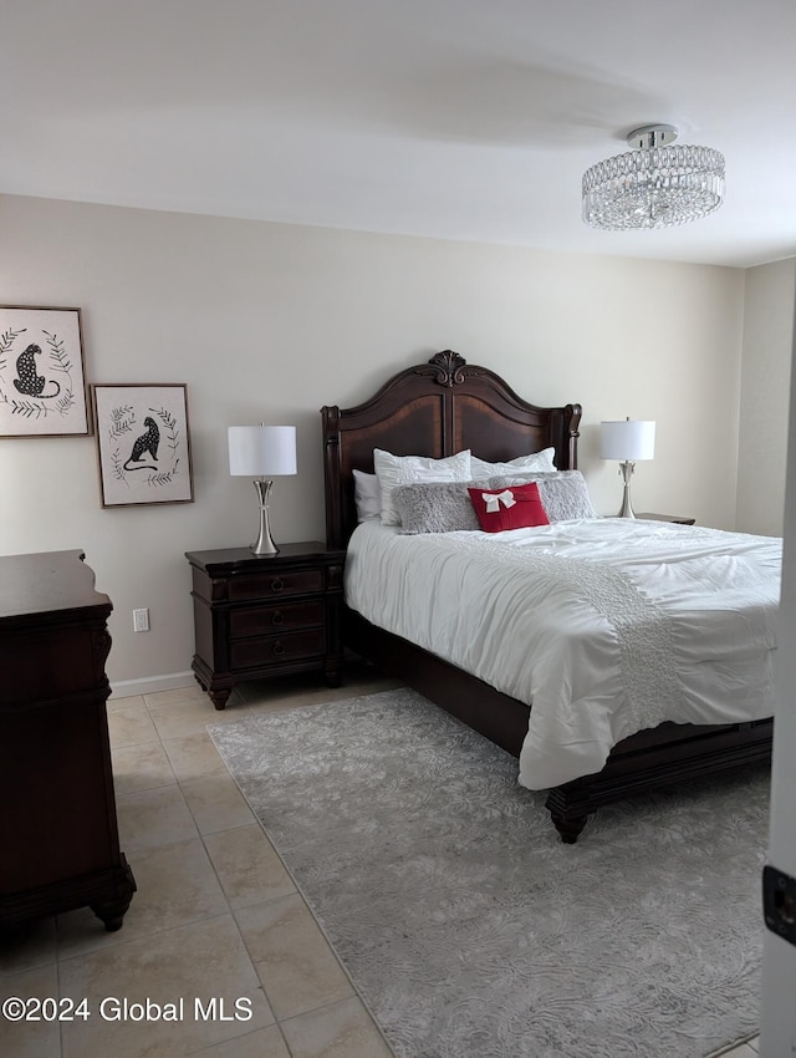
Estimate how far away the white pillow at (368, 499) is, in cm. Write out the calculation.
Edges: (359, 470), (363, 522)
Physical span ~ 30.8 cm
Apparent span = sqrt((363 - 359)**2 + (522 - 470)**2) = 52 px
Focal length ~ 730 px
Depth = focal length * physical span / apparent span = 730 * 30.8 / 52 = 432.4 cm
